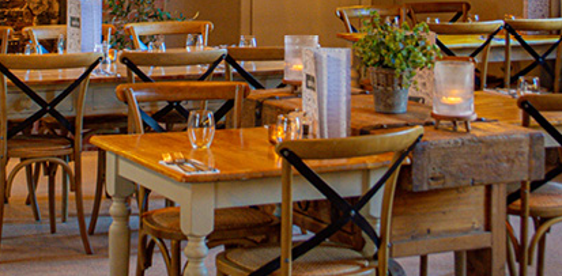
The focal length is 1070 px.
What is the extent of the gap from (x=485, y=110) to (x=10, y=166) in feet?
11.7

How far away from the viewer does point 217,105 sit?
5283mm

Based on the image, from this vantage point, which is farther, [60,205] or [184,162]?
[60,205]

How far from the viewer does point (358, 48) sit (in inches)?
143

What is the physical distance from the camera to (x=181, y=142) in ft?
11.2

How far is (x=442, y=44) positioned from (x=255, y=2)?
3429 mm

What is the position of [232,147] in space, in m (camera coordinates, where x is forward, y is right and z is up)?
(3.33, -0.15, -0.03)

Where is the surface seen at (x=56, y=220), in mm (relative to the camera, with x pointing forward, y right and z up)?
(5396, -1143, -423)

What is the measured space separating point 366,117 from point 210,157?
684 millimetres

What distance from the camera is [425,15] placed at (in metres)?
9.00

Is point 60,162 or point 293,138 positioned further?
point 60,162

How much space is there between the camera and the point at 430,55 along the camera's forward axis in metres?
3.61

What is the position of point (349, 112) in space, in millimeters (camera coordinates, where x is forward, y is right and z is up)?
(3383, 215, 82)

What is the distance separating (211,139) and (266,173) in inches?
17.2

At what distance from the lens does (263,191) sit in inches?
116

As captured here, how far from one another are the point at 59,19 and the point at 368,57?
496 centimetres

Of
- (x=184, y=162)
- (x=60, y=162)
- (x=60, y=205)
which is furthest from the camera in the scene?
(x=60, y=205)

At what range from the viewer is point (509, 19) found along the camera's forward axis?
6.51 metres

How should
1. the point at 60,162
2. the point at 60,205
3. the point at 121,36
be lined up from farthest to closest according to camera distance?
the point at 121,36, the point at 60,205, the point at 60,162

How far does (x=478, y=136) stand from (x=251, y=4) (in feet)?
20.1

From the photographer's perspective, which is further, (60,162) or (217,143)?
(60,162)

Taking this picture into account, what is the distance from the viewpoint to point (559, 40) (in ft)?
21.1

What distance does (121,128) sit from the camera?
556 cm
